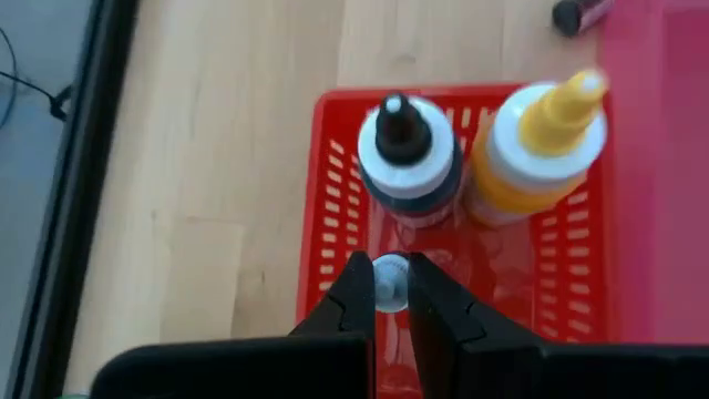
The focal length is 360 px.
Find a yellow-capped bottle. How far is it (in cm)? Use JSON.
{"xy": [537, 145], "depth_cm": 8.5}
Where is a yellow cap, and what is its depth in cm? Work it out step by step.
Position in the image: (557, 118)
Opposite edges: (548, 91), (583, 136)
Size in pixels = √((583 − 548)² + (136 − 91)²) = 57 px
Physical size ≈ 1.3 cm
Depth = focal length × physical size / size in pixels = 360 × 1.3 / 57 = 8.2 cm
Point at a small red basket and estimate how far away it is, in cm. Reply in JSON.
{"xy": [527, 265], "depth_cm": 17.2}
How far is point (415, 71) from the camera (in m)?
0.203
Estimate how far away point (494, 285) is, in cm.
17.4
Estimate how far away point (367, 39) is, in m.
0.213
